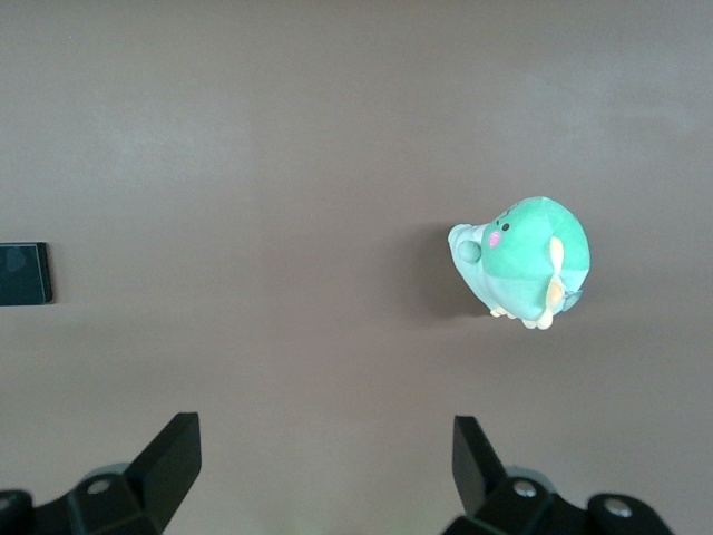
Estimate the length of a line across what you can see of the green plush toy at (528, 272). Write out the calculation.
True size ≈ 12.3 cm
Opposite edges: (505, 211), (549, 326)
Apparent size = √((549 - 505)² + (326 - 211)²) = 123 px
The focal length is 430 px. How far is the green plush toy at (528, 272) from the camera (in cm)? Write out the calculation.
Depth = focal length × true size / apparent size = 430 × 12.3 / 123 = 43.0 cm
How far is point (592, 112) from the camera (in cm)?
55.7
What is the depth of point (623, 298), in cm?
60.1
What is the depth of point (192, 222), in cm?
57.4
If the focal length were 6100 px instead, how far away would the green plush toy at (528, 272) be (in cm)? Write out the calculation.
Depth = focal length × true size / apparent size = 6100 × 12.3 / 123 = 610.0 cm
